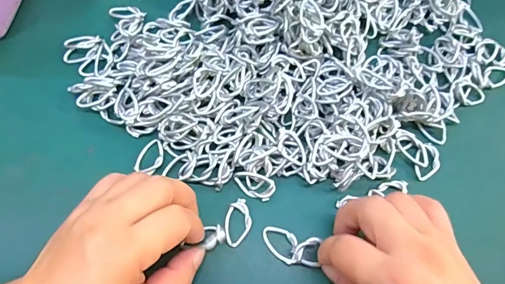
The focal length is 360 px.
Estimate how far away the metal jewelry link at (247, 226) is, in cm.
26.2
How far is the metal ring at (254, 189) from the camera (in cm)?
26.9
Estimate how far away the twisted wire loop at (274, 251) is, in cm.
25.6
